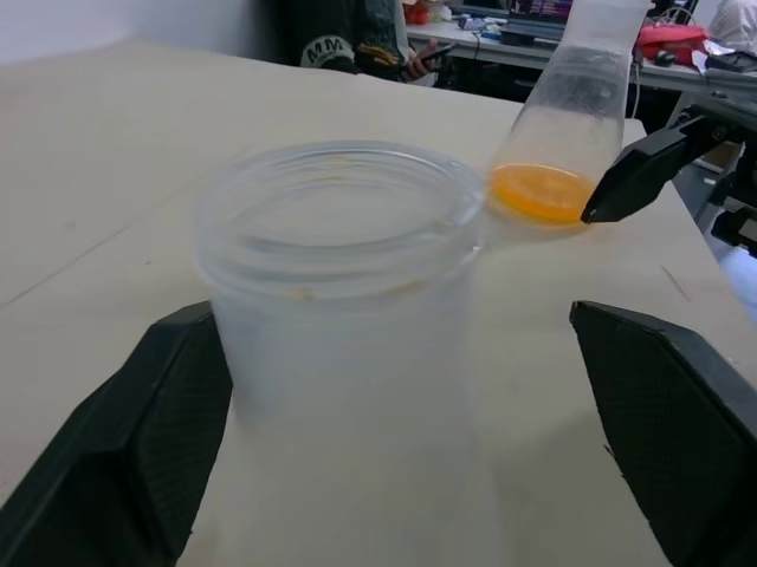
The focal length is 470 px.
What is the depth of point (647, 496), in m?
0.072
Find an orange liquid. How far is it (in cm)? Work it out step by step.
Location: (543, 193)
Edges: (532, 219), (547, 166)
Size in pixels = √((547 − 532)² + (219 − 166)²) = 55 px
Real size ≈ 4.0 cm
Distance from the camera = focal length × real size ÷ size in pixels = 470 × 4.0 ÷ 55 = 34.2 cm
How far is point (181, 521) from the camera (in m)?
0.067
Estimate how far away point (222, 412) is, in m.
0.081
